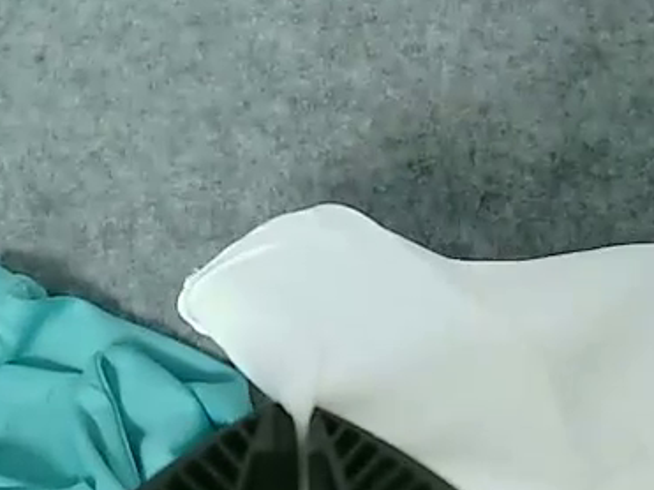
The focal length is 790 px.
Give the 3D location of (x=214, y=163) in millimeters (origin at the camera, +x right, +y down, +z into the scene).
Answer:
(-45, -33, 322)

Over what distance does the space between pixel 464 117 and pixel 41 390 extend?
188 millimetres

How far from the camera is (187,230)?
31.8 cm

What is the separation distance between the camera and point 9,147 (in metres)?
0.340

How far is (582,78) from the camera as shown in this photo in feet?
1.002

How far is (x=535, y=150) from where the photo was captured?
303 mm

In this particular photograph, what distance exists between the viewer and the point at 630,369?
9.70 inches

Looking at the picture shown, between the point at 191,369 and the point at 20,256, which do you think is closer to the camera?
the point at 191,369

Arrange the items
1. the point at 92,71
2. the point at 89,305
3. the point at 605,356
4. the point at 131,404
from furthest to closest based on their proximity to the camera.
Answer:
the point at 92,71, the point at 89,305, the point at 131,404, the point at 605,356

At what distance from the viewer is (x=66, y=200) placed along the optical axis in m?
0.330

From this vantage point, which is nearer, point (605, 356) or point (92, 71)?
point (605, 356)

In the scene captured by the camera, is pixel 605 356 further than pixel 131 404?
No

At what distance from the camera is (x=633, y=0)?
1.012 feet

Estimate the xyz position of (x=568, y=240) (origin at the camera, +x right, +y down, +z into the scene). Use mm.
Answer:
(89, -2, 293)

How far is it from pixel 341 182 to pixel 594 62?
0.350ft

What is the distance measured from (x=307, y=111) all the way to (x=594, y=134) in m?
0.111

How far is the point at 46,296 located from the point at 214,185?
77 millimetres

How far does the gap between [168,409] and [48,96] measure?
0.490 feet

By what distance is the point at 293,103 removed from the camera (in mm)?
322

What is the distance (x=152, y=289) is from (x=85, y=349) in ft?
0.114

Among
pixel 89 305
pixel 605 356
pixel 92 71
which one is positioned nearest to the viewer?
pixel 605 356

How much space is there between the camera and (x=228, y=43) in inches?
13.08

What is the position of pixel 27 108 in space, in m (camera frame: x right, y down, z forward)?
(-0.126, -0.057, 0.342)
